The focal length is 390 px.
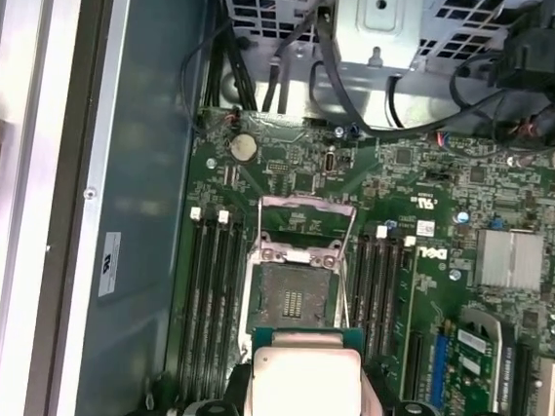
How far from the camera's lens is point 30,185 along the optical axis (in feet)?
1.061

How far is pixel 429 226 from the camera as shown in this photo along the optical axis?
0.963 ft

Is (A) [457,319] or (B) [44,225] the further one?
(B) [44,225]

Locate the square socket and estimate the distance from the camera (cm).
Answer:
(296, 293), 28.9 cm

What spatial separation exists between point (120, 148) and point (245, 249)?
0.447 ft

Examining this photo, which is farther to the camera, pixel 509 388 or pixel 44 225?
pixel 44 225

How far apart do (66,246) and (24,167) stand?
228 mm

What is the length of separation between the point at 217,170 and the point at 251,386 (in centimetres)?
18.8

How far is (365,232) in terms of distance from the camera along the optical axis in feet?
0.912

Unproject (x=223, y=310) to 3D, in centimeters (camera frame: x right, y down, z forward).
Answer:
(-4.0, 7.7, 29.0)

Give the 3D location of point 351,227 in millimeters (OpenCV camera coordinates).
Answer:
(57, 15, 295)

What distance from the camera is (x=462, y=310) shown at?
266 mm

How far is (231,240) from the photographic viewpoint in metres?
0.293

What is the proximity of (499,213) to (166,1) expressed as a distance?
0.274m

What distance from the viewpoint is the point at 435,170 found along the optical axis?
0.975 ft

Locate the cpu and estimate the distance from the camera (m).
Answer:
[304,396], 0.148 m

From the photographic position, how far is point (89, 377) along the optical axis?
7.02 inches

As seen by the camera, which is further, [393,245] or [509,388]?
[393,245]

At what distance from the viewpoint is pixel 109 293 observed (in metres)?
0.189
